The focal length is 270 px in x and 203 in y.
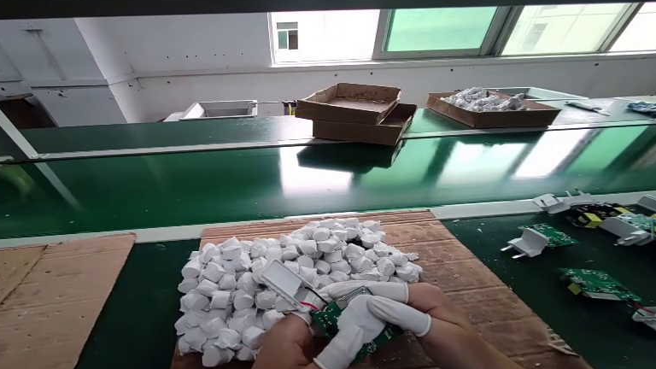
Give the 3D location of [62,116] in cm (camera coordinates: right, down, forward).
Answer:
(-167.3, -57.3, 145.9)

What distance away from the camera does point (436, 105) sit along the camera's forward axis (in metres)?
1.172

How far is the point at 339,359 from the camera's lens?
0.553 feet

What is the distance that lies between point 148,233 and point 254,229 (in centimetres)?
17.4

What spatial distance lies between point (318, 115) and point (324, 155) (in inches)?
6.18

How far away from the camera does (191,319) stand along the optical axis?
0.765ft

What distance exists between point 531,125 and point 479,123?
164mm

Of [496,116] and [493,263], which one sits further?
[496,116]

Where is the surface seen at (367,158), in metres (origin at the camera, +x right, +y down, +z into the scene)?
(0.108, -0.101, 0.818)

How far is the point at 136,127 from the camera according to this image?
5.212 ft

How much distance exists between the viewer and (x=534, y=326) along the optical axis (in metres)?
0.311

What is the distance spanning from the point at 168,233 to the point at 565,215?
2.182ft

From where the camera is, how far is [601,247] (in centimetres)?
45.4

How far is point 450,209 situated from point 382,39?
2.066 metres

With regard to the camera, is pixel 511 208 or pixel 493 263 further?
pixel 511 208

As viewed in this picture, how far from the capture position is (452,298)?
33.4 cm

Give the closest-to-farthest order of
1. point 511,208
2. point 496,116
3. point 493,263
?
1. point 493,263
2. point 511,208
3. point 496,116

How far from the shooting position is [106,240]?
0.364 meters

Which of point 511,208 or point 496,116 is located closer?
point 511,208

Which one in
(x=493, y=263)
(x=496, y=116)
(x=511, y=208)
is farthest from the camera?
(x=496, y=116)

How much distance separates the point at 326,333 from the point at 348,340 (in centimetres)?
1.9

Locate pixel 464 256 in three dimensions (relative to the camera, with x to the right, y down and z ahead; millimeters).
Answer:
(183, 132, 399)

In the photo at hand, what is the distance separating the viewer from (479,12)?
6.931 ft
